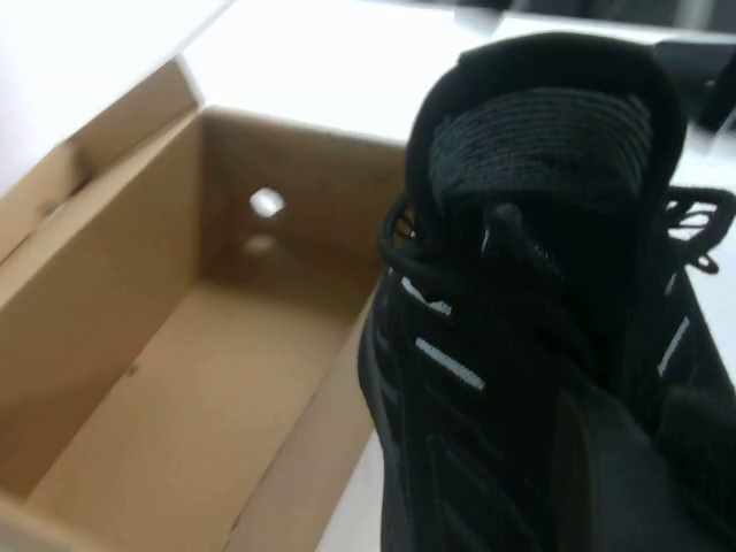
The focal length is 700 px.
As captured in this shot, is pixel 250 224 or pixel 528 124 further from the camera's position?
pixel 250 224

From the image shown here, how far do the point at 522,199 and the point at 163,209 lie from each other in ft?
1.41

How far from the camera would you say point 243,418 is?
500mm

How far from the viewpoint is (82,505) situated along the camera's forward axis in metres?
0.47

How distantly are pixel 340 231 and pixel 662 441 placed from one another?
1.566 ft

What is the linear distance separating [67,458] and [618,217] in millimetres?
447

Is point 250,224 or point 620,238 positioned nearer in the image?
point 620,238

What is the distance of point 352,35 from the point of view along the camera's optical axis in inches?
32.67

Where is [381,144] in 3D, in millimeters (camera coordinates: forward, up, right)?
(484, 102, 12)

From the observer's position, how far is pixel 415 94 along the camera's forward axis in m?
0.73

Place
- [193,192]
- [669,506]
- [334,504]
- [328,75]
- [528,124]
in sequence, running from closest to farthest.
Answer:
[669,506], [528,124], [334,504], [193,192], [328,75]

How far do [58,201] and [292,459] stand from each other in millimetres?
416

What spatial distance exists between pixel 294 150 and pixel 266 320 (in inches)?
5.35

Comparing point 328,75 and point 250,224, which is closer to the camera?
point 250,224

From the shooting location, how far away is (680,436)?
9.6cm

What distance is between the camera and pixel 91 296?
0.49m

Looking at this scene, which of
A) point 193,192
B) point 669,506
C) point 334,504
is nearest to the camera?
point 669,506

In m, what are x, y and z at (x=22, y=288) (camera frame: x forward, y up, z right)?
(0.445, 0.002, -0.215)

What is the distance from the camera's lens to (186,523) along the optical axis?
0.45 m

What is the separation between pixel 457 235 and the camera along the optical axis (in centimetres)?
16.0

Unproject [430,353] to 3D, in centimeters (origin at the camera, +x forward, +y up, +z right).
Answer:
(15.2, -1.4, 1.5)

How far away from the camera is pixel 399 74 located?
76.2 centimetres

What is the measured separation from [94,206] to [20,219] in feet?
0.51
